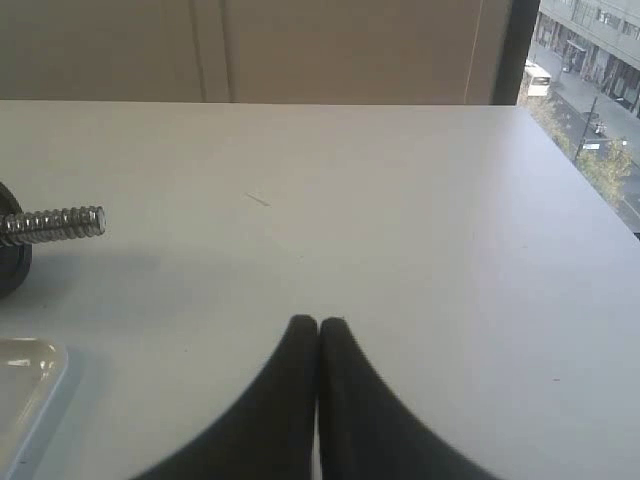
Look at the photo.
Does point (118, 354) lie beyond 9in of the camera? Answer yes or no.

yes

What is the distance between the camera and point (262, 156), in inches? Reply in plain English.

Point (262, 156) sits 22.5in from the camera.

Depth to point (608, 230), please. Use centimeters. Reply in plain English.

The depth of point (608, 230) is 42.8cm.

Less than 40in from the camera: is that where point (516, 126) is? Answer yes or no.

yes

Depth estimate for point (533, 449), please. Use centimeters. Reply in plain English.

In this image, the depth of point (533, 449) is roughly 26.5cm.

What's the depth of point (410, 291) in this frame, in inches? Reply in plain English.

The range from the camera to point (410, 291) is 14.6in.

